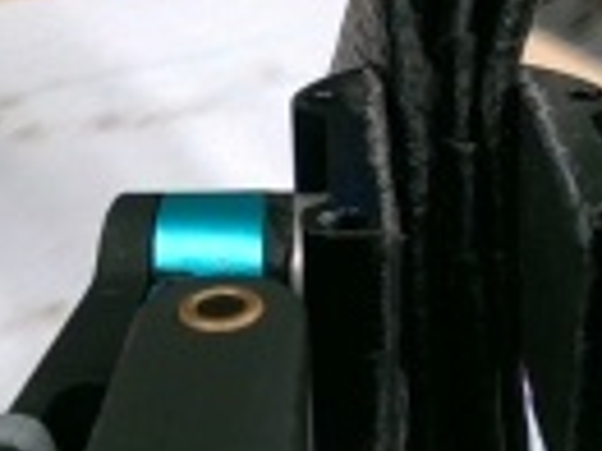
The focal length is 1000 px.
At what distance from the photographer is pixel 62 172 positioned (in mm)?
460

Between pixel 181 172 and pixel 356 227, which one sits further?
pixel 181 172

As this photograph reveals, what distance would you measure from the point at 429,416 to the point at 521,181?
25 mm

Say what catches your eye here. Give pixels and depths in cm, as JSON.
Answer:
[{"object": "pouch", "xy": [452, 75], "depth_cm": 10.6}]

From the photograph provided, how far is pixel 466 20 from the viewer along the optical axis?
107 mm

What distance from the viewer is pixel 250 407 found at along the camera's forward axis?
6.4cm

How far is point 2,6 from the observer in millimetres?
630

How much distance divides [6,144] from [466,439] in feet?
1.372

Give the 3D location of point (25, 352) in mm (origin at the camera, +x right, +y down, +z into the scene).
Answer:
(-96, 44, 357)

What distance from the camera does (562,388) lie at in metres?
0.089

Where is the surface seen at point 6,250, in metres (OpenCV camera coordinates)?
(-0.117, 0.010, 0.409)

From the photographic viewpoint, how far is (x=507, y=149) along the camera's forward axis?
0.104 metres

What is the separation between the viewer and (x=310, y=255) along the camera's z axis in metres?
0.083

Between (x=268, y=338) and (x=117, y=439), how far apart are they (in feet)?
0.046

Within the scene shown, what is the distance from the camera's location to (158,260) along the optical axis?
89mm

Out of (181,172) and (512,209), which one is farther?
(181,172)

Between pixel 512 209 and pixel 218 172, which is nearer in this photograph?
pixel 512 209
